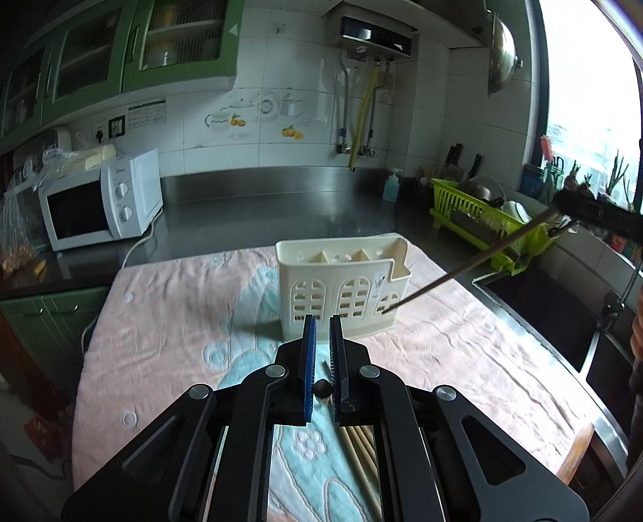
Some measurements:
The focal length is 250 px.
### Depth estimate for the spot at pixel (336, 306), please. Use inches.
13.2 inches, roughly.

### The spot at pixel (338, 64) is it farther from camera than the spot at pixel (398, 323)?
yes

### Report the depth value at the spot at pixel (314, 247). Use inches.
Around 13.7 inches.

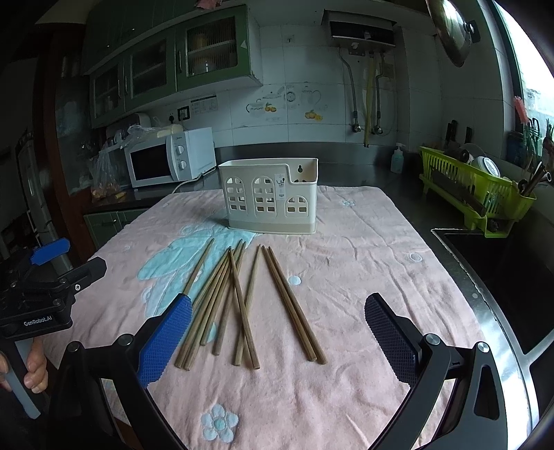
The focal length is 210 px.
### Depth estimate for the spot at pixel (154, 108), please. Use inches.
39.6 inches, roughly.

### The spot at pixel (160, 172) is it farther from camera than the spot at pixel (258, 313)?
yes

### Report the depth value at the spot at pixel (298, 136). Use inches.
Around 44.2 inches.

